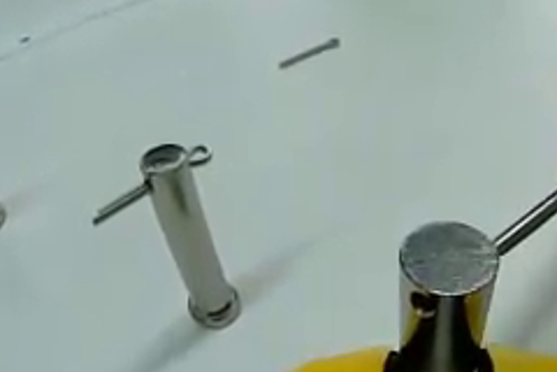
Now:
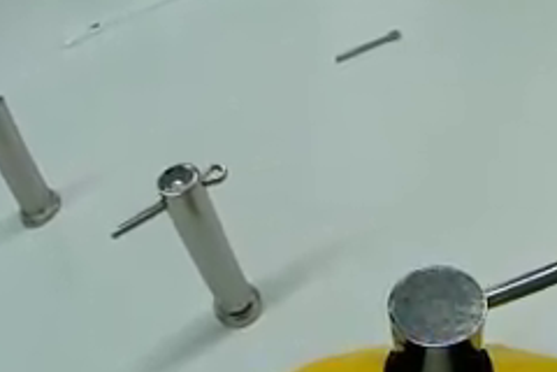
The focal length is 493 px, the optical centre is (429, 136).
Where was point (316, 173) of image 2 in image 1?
[275, 172]
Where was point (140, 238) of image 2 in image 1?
[97, 245]
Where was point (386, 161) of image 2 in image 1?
[344, 158]
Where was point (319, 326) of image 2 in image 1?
[302, 319]
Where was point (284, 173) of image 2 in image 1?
[241, 173]
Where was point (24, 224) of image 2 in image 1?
out of view
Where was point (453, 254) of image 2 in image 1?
hidden
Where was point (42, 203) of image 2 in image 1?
out of view
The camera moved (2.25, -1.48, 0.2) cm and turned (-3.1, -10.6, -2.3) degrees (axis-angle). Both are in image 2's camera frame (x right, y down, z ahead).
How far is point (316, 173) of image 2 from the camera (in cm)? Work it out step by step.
In image 1: (275, 172)
Lens distortion: too large to triangulate
Estimated depth ≈ 22.3 cm
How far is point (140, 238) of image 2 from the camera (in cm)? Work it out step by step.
In image 1: (97, 245)
Lens distortion: too large to triangulate
Estimated depth ≈ 18.6 cm
